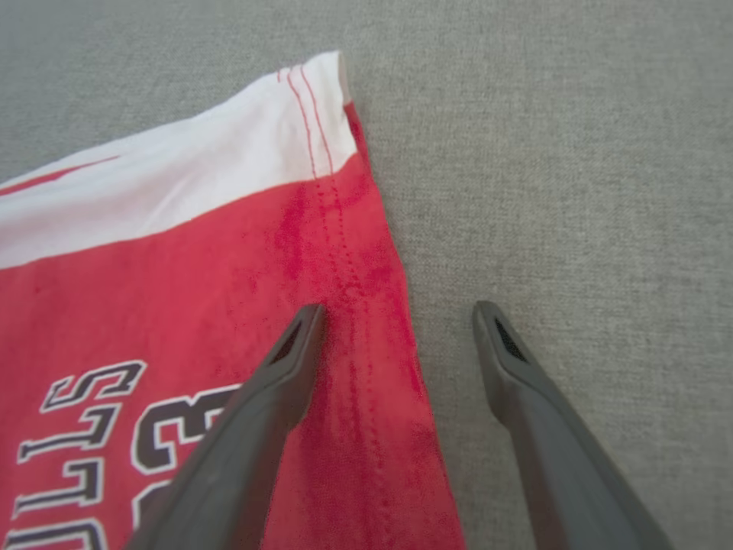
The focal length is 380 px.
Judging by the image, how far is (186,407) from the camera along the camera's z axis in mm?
104

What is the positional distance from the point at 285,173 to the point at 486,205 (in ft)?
0.22

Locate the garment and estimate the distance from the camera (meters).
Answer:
(114,290), 0.129 meters

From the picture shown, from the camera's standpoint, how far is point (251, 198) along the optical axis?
13.1 cm

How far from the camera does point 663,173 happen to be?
0.10m

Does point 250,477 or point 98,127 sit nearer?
point 250,477

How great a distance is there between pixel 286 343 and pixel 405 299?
0.04m

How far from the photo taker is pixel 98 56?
19.6cm

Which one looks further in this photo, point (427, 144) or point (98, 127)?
point (98, 127)

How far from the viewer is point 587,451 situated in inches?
2.26

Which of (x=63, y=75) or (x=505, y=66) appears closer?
(x=505, y=66)

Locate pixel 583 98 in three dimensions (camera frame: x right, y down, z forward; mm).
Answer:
(69, -56, 113)

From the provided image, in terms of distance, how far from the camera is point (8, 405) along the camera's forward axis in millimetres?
116

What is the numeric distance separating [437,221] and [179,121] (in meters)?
0.11

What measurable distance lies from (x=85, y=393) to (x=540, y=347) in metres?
0.13

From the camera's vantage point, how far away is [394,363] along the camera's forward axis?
10.1 centimetres

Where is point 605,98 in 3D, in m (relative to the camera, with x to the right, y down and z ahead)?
(0.075, -0.056, 0.112)

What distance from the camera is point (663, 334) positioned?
84 millimetres
